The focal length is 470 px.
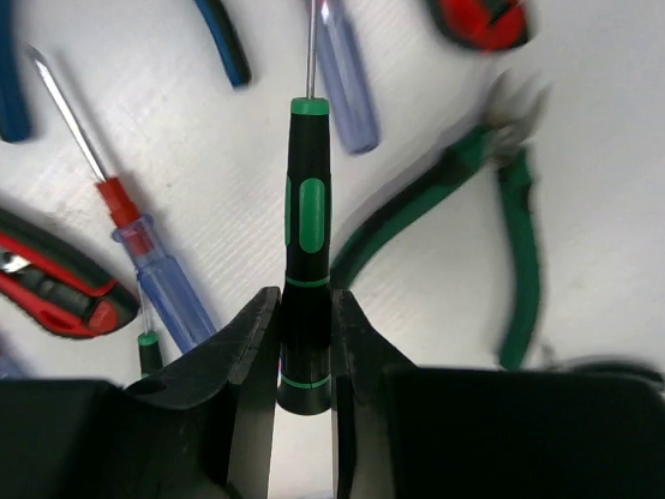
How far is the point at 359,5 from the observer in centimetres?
21.8

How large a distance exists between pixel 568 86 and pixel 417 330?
0.494 ft

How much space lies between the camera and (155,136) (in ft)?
0.733

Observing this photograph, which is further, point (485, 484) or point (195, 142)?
point (195, 142)

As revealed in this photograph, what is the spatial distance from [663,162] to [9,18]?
33.0cm

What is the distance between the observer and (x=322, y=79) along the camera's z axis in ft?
0.712

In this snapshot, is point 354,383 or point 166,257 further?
point 166,257

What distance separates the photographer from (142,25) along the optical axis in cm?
21.0

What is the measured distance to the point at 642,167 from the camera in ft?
0.841

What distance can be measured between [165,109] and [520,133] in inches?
6.92

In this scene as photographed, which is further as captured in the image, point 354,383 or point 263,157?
point 263,157

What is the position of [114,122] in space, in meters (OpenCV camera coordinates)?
(-0.104, -0.060, 0.220)

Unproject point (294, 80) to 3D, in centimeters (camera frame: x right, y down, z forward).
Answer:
(-1.8, -8.1, 22.4)

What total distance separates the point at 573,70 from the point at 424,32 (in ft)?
0.262

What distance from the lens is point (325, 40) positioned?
21.0 centimetres

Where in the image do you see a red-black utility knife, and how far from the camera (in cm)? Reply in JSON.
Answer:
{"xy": [39, 277], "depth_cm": 22.0}

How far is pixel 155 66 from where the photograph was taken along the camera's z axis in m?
0.215

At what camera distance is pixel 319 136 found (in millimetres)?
115
